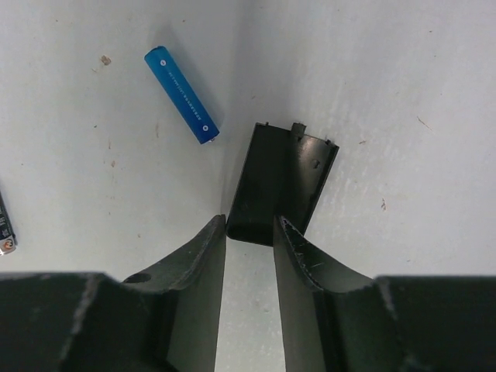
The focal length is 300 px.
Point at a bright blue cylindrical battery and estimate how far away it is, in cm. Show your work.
Pixel: (182, 94)
Edge pixels: (152, 50), (212, 139)
Size in the image = sqrt((212 - 152)**2 + (139 - 50)**2) = 107 px
True size ~ 4.3 cm
Distance from the camera = focal length * true size / size in the image = 300 * 4.3 / 107 = 12.1 cm
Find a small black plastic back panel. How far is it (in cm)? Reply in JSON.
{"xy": [281, 186], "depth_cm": 14.1}
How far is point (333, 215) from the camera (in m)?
0.153
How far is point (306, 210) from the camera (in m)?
0.144
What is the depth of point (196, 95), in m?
0.133
